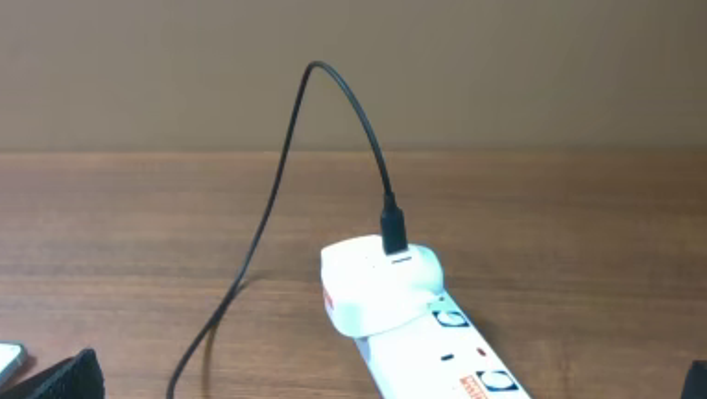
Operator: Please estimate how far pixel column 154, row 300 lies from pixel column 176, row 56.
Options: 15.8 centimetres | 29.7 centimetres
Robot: 29.7 centimetres
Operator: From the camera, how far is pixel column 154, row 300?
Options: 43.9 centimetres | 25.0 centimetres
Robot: 43.9 centimetres
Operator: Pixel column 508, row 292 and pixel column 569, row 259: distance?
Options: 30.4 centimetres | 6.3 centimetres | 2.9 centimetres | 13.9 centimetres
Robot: 6.3 centimetres
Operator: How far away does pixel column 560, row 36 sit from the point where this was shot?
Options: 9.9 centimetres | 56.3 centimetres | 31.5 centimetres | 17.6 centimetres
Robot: 56.3 centimetres
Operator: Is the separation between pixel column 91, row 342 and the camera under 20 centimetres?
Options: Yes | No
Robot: No
